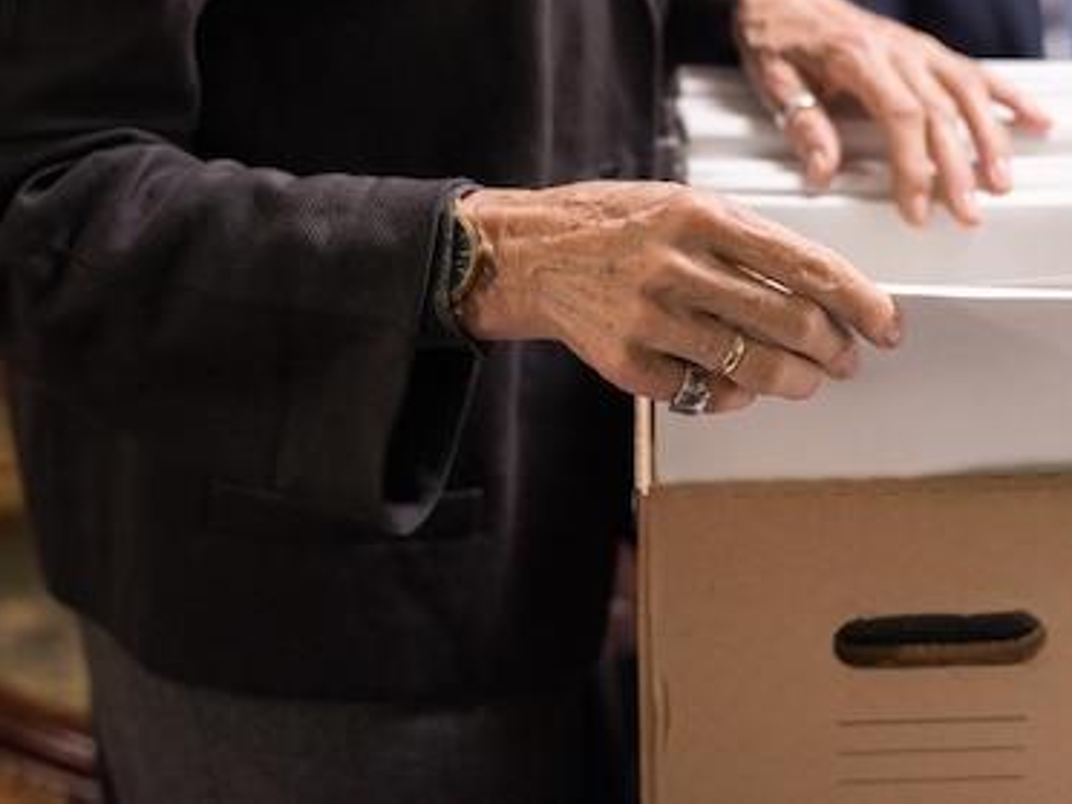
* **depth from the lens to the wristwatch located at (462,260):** 144 cm
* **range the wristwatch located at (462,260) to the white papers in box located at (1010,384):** 24 cm
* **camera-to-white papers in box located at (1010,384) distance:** 143 cm
